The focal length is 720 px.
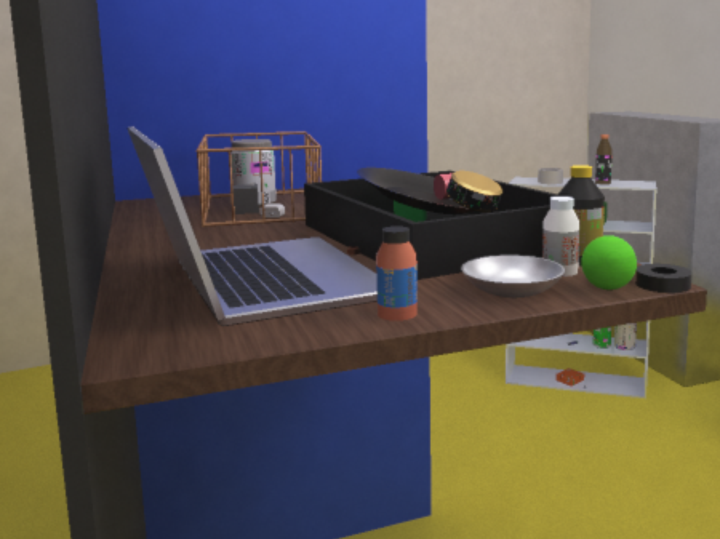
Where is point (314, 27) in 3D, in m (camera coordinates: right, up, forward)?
(-0.104, 0.543, 1.608)

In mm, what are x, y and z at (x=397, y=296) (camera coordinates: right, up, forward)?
(41, -29, 791)

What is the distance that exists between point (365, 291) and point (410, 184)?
451 millimetres

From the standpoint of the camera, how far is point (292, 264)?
0.99 metres

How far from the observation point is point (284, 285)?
903 millimetres

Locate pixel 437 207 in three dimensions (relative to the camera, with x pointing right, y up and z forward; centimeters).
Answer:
(11.8, 9.6, 110.1)

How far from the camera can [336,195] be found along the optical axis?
114.3 cm

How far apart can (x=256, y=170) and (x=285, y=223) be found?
0.19m

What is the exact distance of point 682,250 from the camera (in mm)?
2574

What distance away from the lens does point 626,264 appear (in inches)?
32.90

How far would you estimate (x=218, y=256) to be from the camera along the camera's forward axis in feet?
3.44

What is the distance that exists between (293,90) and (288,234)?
1.740 ft

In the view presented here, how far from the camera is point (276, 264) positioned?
998 millimetres

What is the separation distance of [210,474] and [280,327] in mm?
1130

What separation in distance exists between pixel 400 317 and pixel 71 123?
0.40 metres

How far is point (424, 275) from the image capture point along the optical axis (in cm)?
94.7

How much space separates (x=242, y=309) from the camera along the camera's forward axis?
2.693 feet
